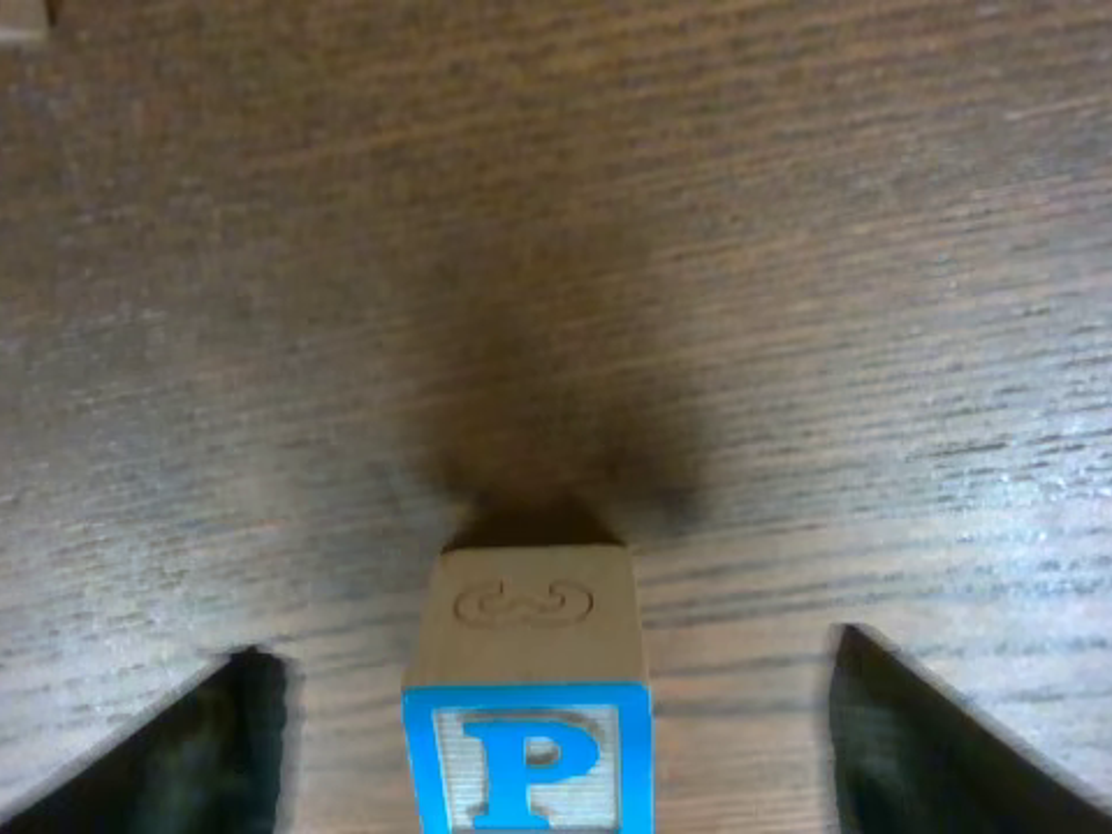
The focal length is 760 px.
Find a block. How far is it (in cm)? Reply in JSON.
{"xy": [527, 707], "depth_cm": 8.9}
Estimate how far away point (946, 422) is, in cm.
10.7
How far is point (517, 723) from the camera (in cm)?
9.0
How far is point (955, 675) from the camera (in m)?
0.12
